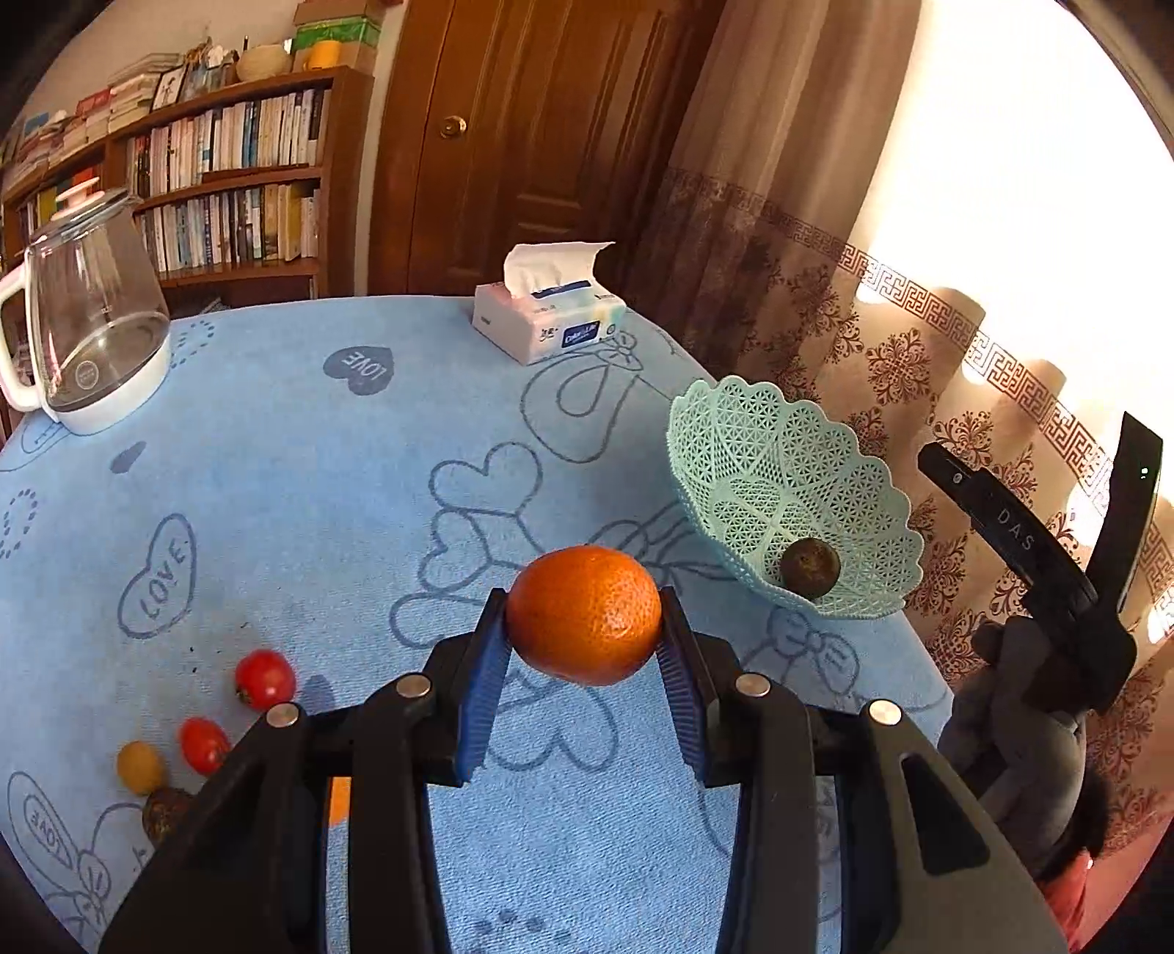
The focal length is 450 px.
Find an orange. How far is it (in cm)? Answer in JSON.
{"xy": [585, 607], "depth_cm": 9.7}
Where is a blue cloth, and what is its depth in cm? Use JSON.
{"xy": [328, 485], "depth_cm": 25.0}
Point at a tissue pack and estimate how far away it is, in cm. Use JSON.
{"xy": [532, 319], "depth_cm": 37.0}
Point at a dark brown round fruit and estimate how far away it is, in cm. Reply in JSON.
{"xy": [808, 568], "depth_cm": 26.3}
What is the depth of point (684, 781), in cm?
17.8
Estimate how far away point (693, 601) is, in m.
0.259
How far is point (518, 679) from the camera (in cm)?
20.1
